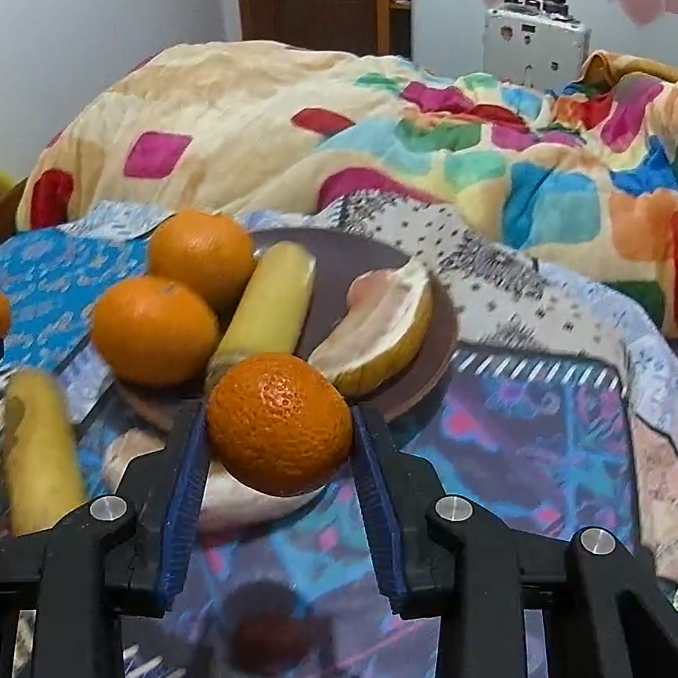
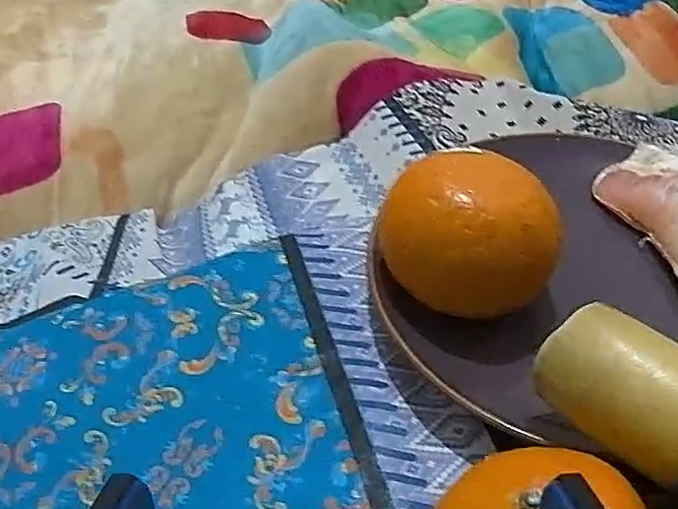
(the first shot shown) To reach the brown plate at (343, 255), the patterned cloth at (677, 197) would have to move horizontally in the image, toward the left.
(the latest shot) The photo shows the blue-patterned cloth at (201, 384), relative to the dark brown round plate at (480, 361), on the left.
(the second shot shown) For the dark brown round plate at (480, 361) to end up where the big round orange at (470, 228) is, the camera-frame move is 0.8 centimeters to the left, 4.5 centimeters up and 1.9 centimeters back.
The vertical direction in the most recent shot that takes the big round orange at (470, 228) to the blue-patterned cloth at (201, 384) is down.
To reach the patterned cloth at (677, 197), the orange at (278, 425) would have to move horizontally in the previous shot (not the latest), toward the right.
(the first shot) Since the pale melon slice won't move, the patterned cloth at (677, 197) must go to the left in the image to meet it.
